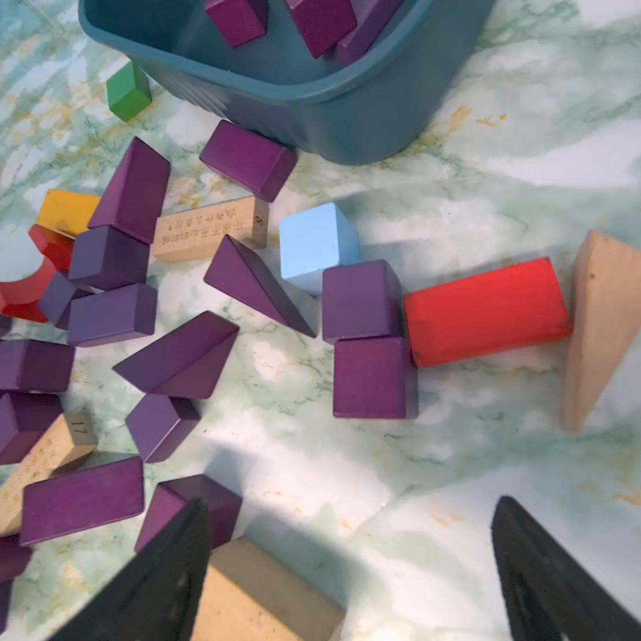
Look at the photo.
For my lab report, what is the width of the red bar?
0.031 meters

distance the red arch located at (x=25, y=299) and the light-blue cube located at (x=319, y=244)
0.229 meters

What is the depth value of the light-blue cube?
0.163 meters

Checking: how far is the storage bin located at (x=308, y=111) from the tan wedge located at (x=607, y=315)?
0.134 meters

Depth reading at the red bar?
0.146 meters

